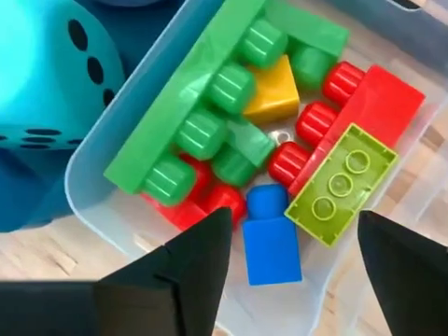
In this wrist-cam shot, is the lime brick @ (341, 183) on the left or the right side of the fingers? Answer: Right
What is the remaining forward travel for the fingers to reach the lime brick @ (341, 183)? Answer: 0.062 m
